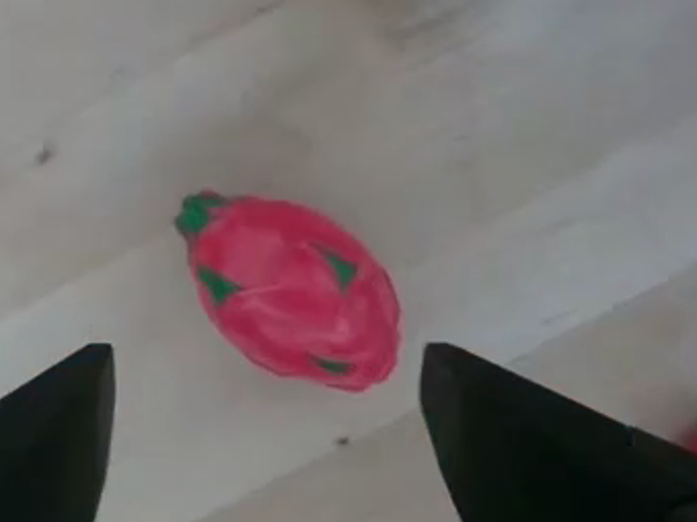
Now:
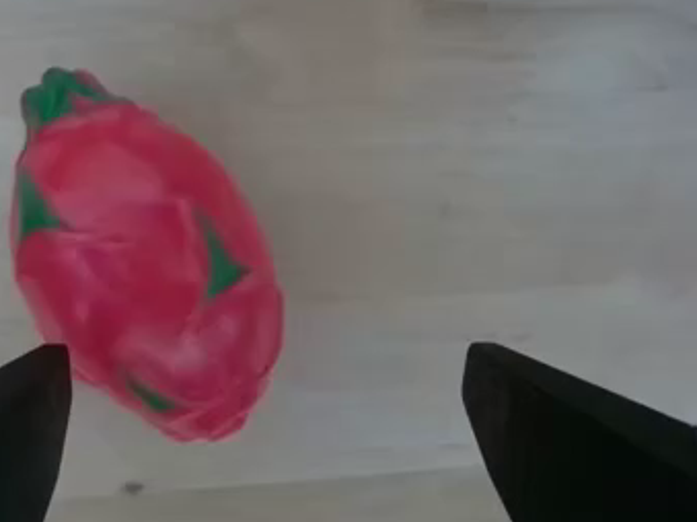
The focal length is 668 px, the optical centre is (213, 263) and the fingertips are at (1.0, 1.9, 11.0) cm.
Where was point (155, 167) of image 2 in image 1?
[276, 229]
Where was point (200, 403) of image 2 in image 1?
[363, 356]
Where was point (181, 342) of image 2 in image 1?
[337, 325]
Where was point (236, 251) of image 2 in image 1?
[344, 256]
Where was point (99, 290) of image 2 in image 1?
[279, 316]
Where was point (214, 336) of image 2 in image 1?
[355, 314]
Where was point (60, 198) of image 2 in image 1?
[227, 271]
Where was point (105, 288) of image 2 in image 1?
[282, 313]
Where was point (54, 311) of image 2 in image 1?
[251, 339]
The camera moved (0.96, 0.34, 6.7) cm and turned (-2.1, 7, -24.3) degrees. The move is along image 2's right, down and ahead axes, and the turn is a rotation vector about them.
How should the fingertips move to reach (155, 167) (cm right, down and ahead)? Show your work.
In image 1: (276, 229)
Lens distortion: small
Corrected for the turn = (276, 229) rotated by (2.1, -7, 24.3) degrees = (210, 217)
Disparity in x = 210 − 155 = 55 px
Pixels from centre = 210 − 213 = -3 px
Depth = (focal length × move right − pixels from centre × move ahead) ÷ disparity = (668 × 0.96 − (-3) × 6.7) ÷ 55 = (641.28 − (-20.1)) ÷ 55 = 661.38 ÷ 55 = 12.0 cm
Right of the camera = (x − centre x) × depth ÷ focal length = (155 − 213) × 12.0 ÷ 668 = -1.0 cm
Down from the camera = (y − centre y) × depth ÷ focal length = (167 − 263) × 12.0 ÷ 668 = -1.7 cm
From the fingertips = (right, down, depth) − fingertips = (-1.0, -1.7, 12.0) − (1.0, 1.9, 11.0) = (-2.0, -3.6, 1.0) cm
Would the fingertips close on that exact spot? no
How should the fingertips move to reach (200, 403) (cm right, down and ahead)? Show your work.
In image 1: (363, 356)
Lens distortion: small
Corrected for the turn = (363, 356) rotated by (2.1, -7, 24.3) degrees = (236, 366)
Disparity in y = 366 − 403 = -37 px
Pixels from centre = 366 − 263 = 103 px
Depth = (focal length × move down − pixels from centre × move ahead) ÷ disparity = (668 × 0.34 − 103 × 6.7) ÷ (-37) = (227.12 − 690.1) ÷ (-37) = -462.98 ÷ (-37) = 12.5 cm
Right of the camera = (x − centre x) × depth ÷ focal length = (200 − 213) × 12.5 ÷ 668 = -0.2 cm
Down from the camera = (y − centre y) × depth ÷ focal length = (403 − 263) × 12.5 ÷ 668 = 2.6 cm
From the fingertips = (right, down, depth) − fingertips = (-0.2, 2.6, 12.5) − (1.0, 1.9, 11.0) = (-1.2, 0.7, 1.5) cm
Would the fingertips close on that exact spot? maybe
